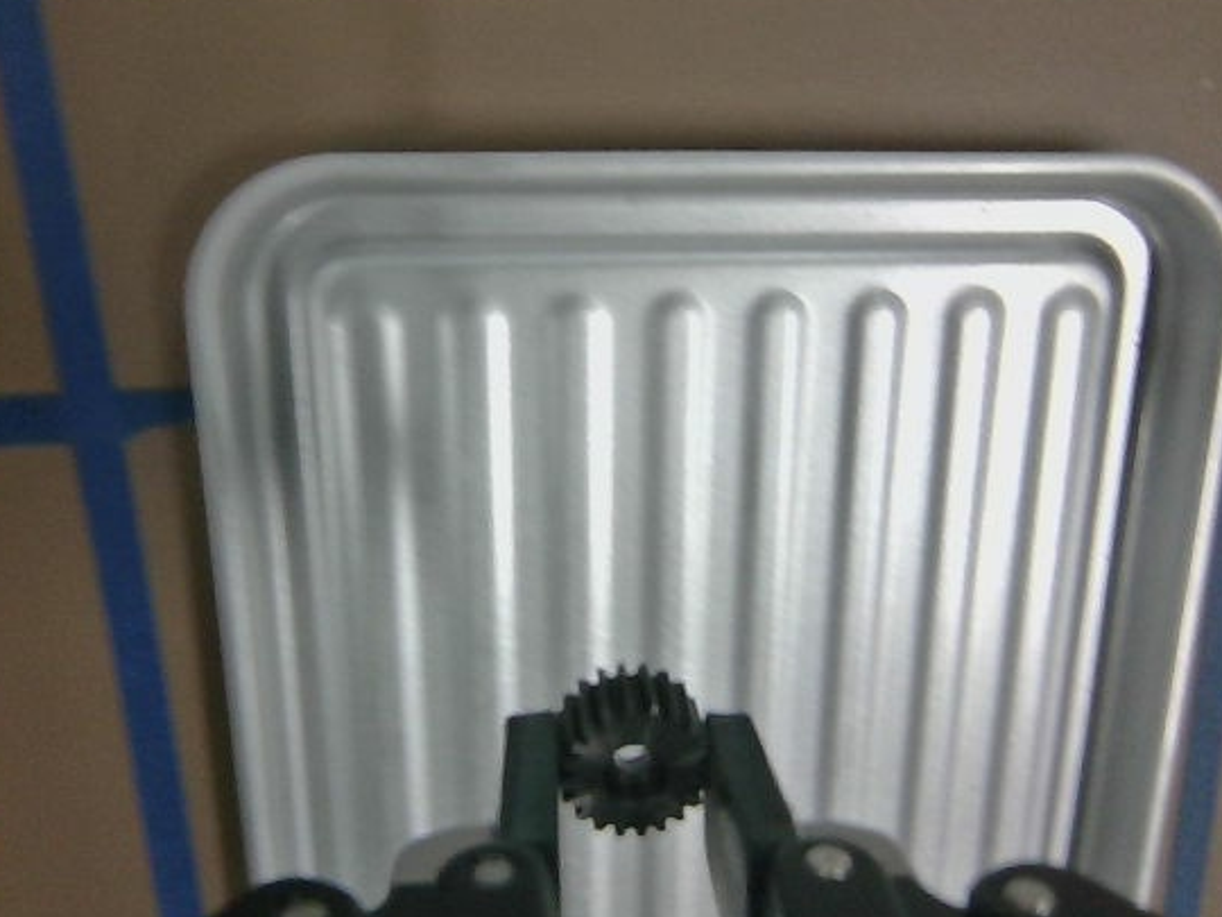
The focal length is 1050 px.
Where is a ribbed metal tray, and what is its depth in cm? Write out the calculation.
Position in the image: (842, 440)
Endpoints: (210, 525), (1206, 528)
Size in pixels = sqrt((1206 - 210)^2 + (528 - 525)^2) = 996 px
True size: about 20.5 cm
Distance = focal length * true size / size in pixels = 1050 * 20.5 / 996 = 21.6 cm
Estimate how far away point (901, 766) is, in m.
0.237
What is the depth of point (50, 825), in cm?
22.2
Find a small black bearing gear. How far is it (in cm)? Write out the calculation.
Position in the image: (630, 730)
Endpoints: (632, 673), (632, 829)
Size in pixels = 829 - 673 = 156 px
True size: about 2.1 cm
Distance = focal length * true size / size in pixels = 1050 * 2.1 / 156 = 14.1 cm
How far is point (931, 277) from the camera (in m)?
0.207
